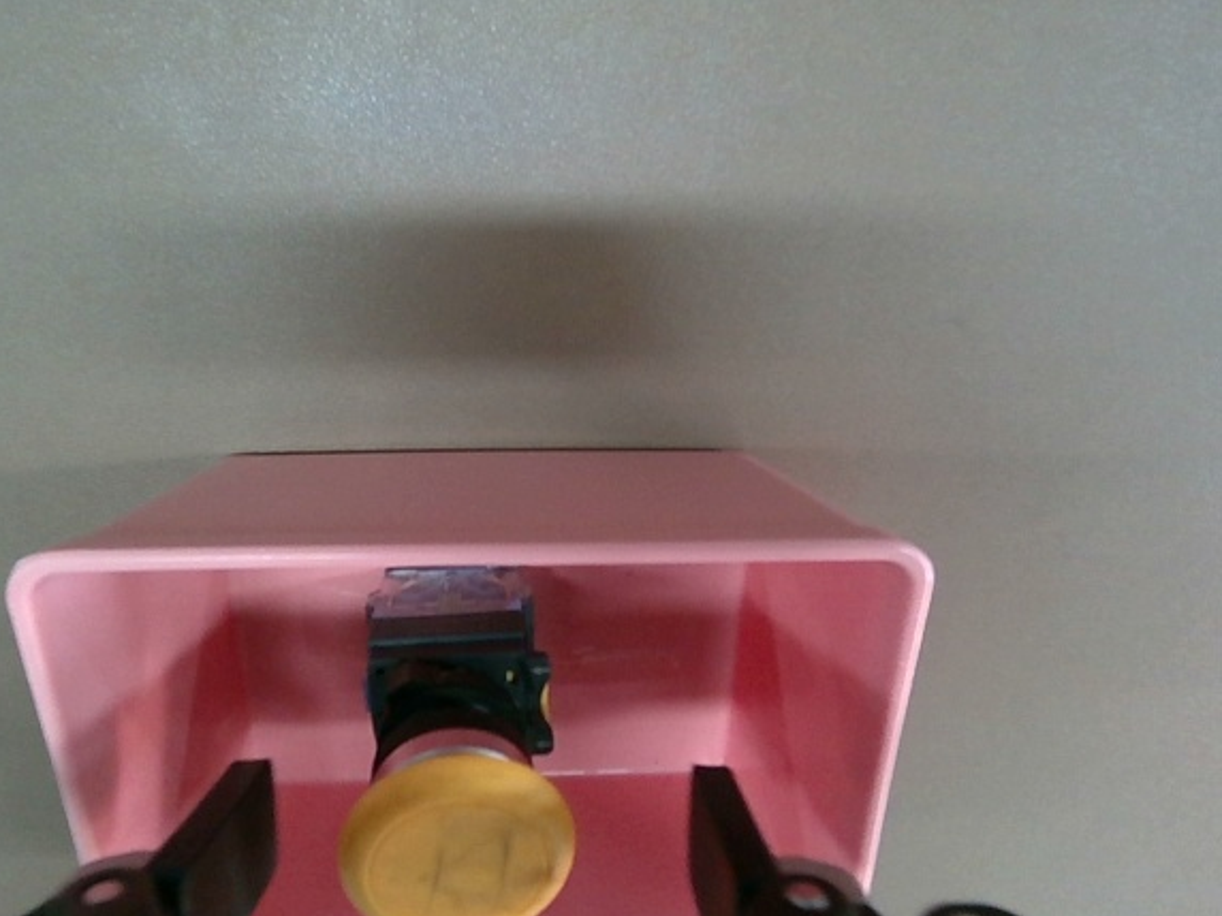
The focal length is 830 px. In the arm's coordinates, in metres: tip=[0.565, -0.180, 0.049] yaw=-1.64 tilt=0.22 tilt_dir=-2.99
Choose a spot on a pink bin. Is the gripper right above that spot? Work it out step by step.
Pink bin: at (725, 624)
Going straight down, the gripper lands at: (489, 795)
Offset right in the image ~ 0.061 m
Offset up in the image ~ 0.009 m
Image right, in the arm's axes = (cos(yaw), sin(yaw)) = (cos(-1.64), sin(-1.64)) = (-0.069, -0.998)
Image up, in the arm's axes = (-sin(yaw), cos(yaw)) = (0.998, -0.069)
Move = offset right * image right + offset up * image up = 0.061 * (-0.069, -0.998) + 0.009 * (0.998, -0.069) = (0.005, -0.061) m
Goal = tip + move = (0.565, -0.180) + (0.005, -0.061) = (0.570, -0.241) m
Length of the move = sqrt(0.005**2 + (-0.061)**2) = 0.061 m
Lined up (within 0.02 m)? 0.061 >= 0.02, so no
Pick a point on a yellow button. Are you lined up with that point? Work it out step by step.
Yellow button: at (456, 844)
Going straight down, the gripper lands at: (489, 795)
Offset right in the image ~ -0.005 m
Offset up in the image ~ 0.016 m, ignoring height (the point only appears below the landing spot because of the viewpoint)
Image right, in the arm's axes = (cos(yaw), sin(yaw)) = (cos(-1.64), sin(-1.64)) = (-0.069, -0.998)
Image up, in the arm's axes = (-sin(yaw), cos(yaw)) = (0.998, -0.069)
Move = offset right * image right + offset up * image up = -0.005 * (-0.069, -0.998) + 0.016 * (0.998, -0.069) = (0.016, 0.004) m
Goal = tip + move = (0.565, -0.180) + (0.016, 0.004) = (0.581, -0.176) m
Length of the move = sqrt(0.016**2 + 0.004**2) = 0.016 m
Lined up (within 0.02 m)? 0.016 < 0.02, so yes
